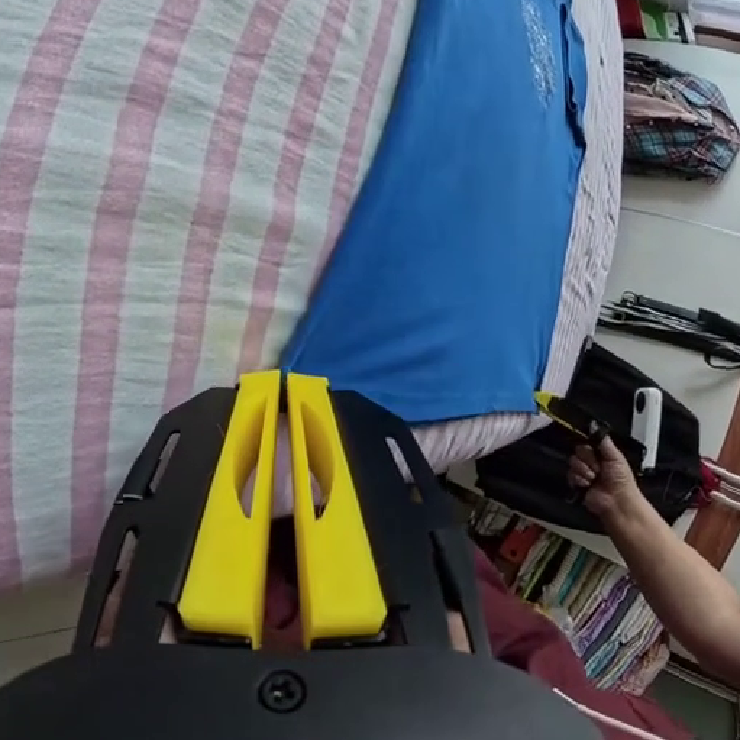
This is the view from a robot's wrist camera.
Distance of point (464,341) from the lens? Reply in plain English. The range from the camera to point (464,341) is 0.348 m.
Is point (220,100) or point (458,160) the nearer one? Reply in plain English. Depth-wise, of point (220,100) and point (458,160), the nearer is point (220,100).
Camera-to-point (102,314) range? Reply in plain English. The camera depth at point (102,314) is 0.115 m.
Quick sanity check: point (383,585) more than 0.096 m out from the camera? no
